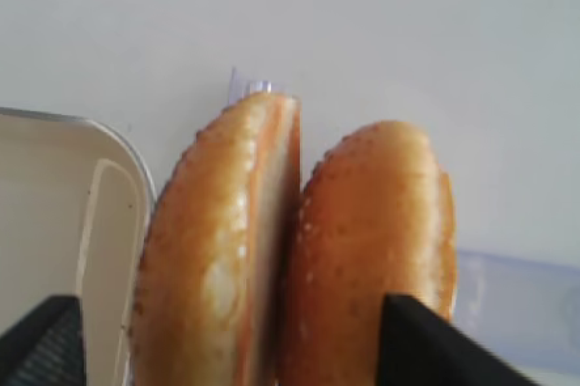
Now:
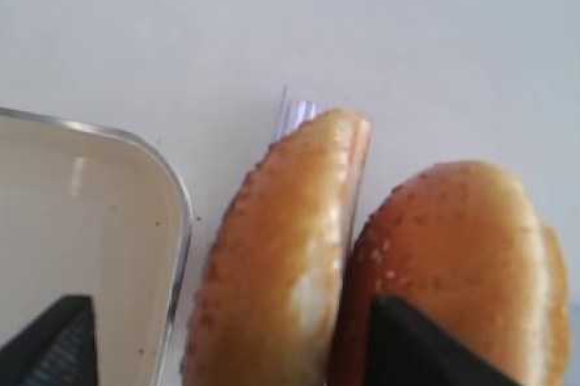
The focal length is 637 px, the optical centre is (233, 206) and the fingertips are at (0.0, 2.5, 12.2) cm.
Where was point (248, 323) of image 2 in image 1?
[169, 310]
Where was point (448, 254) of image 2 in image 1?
[352, 203]
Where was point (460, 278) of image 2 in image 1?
[359, 222]
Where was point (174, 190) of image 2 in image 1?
[140, 174]
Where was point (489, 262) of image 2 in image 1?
[384, 205]
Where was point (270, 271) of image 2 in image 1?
[185, 261]
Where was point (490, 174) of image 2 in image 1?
[395, 130]
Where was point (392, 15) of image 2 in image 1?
out of view
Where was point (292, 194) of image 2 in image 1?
[204, 185]
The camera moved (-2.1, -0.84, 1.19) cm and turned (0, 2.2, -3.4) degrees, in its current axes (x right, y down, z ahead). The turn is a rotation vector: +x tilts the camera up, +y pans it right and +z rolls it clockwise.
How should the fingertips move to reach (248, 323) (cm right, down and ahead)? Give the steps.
Match in image 1: (169, 310)
Lens distortion: small
Without the rotation = (169, 310) rotated by (0, -2.2, 3.4) degrees = (138, 306)
Shift in x = 138 - 248 = -110 px
Pixels from centre = 138 - 233 = -95 px
Depth = (focal length · move right - pixels from centre · move ahead) / shift = (637 · (-2.1) - (-95) · 1.19) / (-110) = (-1337.7 - (-113.05)) / (-110) = -1224.65 / (-110) = 11.1 cm
Right of the camera = (x - centre x) · depth / focal length = (248 - 233) · 11.1 / 637 = 0.3 cm
Down from the camera = (y - centre y) · depth / focal length = (323 - 206) · 11.1 / 637 = 2.0 cm
From the fingertips = (right, down, depth) - fingertips = (0.3, 2.0, 11.1) - (0.0, 2.5, 12.2) = (0.3, -0.5, -1.1) cm
Between the fingers? yes
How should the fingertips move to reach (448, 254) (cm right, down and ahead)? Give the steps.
Match in image 1: (352, 203)
Lens distortion: small
Without the rotation = (352, 203) rotated by (0, -2.2, 3.4) degrees = (327, 209)
Shift in x = 327 - 448 = -121 px
Pixels from centre = 327 - 233 = 94 px
Depth = (focal length · move right - pixels from centre · move ahead) / shift = (637 · (-2.1) - 94 · 1.19) / (-121) = (-1337.7 - 111.86) / (-121) = -1449.56 / (-121) = 12.0 cm
Right of the camera = (x - centre x) · depth / focal length = (448 - 233) · 12.0 / 637 = 4.1 cm
Down from the camera = (y - centre y) · depth / focal length = (254 - 206) · 12.0 / 637 = 0.9 cm
From the fingertips = (right, down, depth) - fingertips = (4.1, 0.9, 12.0) - (0.0, 2.5, 12.2) = (4.1, -1.6, -0.2) cm
Between the fingers? maybe
